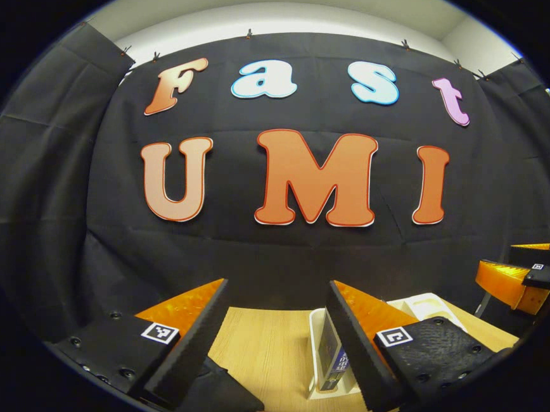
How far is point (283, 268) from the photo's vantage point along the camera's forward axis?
66.8cm

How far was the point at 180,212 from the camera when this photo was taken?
66.9cm

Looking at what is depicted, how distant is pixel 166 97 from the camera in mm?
632

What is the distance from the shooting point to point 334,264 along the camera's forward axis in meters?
0.649

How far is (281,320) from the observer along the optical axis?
0.615 metres

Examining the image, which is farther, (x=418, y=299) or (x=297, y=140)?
(x=297, y=140)

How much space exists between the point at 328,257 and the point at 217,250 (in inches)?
15.22

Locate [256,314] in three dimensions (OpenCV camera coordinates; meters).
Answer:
(-0.069, 0.463, 0.663)

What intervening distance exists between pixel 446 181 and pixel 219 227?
2.773ft

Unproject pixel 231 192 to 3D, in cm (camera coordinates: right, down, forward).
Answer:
(-14.1, -4.9, 64.6)

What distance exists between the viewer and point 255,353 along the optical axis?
1.421 ft

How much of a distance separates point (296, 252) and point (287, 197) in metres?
0.210

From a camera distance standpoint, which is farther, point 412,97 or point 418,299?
point 412,97

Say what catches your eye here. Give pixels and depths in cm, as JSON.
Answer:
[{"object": "bookshelf", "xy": [317, 326], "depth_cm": 39.9}]

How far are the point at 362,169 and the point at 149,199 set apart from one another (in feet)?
2.539

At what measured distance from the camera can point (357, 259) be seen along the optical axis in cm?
64.0

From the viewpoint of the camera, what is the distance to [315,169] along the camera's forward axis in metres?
0.605
